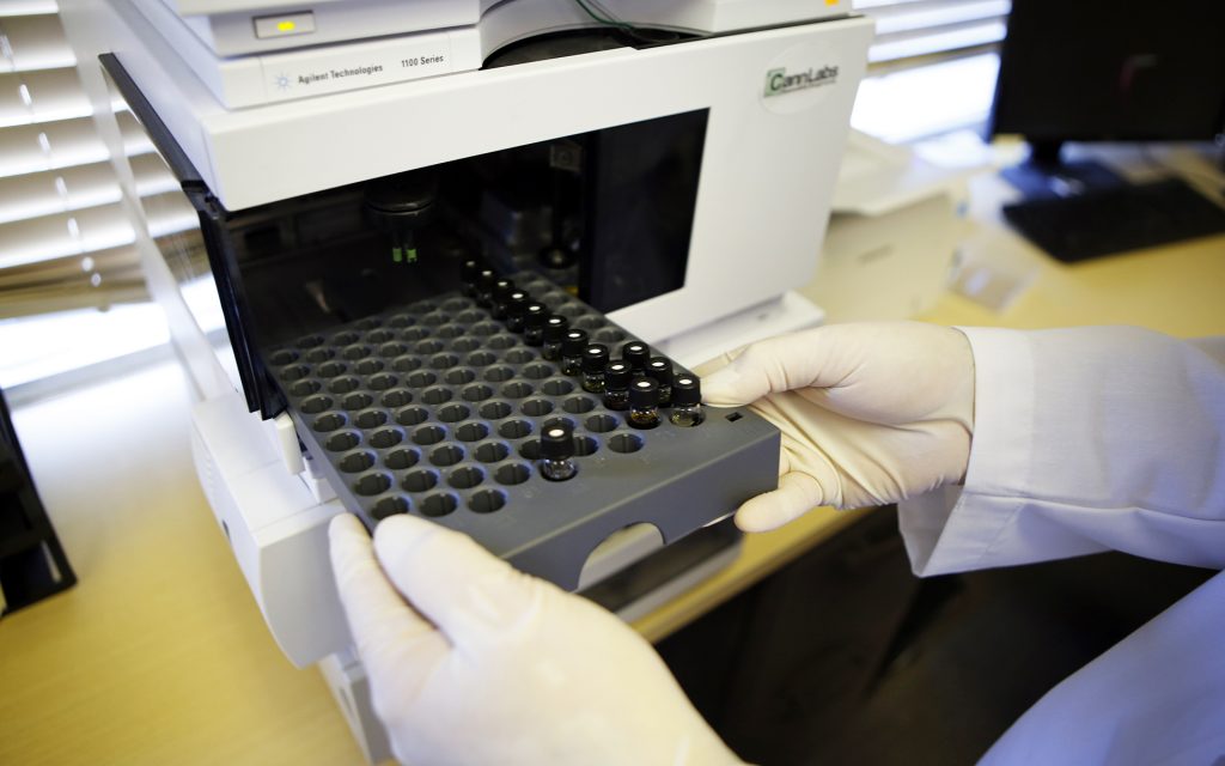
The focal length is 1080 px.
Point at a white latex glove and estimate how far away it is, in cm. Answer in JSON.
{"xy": [854, 413], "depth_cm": 46.2}
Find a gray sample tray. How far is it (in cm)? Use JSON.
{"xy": [486, 430], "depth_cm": 36.6}
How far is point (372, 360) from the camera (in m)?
0.395
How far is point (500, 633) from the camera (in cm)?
32.1
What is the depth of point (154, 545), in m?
0.510
